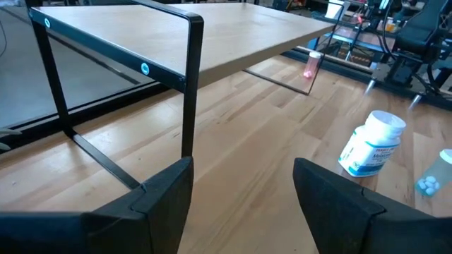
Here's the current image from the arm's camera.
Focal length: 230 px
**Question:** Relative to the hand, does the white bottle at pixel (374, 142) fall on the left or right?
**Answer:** Right.

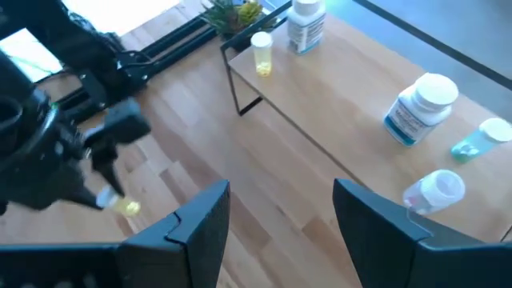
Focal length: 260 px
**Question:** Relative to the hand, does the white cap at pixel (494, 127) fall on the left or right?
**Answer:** Right.

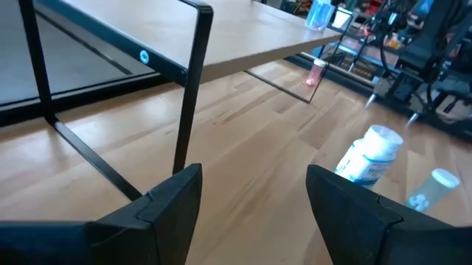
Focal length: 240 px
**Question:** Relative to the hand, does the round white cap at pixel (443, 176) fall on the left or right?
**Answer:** Right.

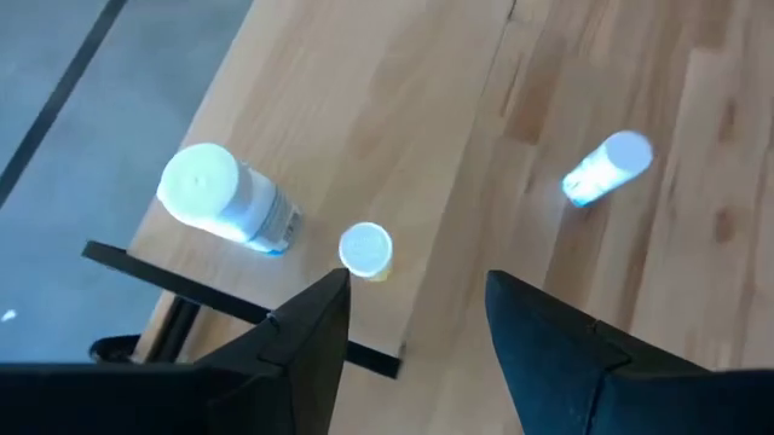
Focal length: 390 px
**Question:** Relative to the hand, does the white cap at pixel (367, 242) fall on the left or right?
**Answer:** Left.

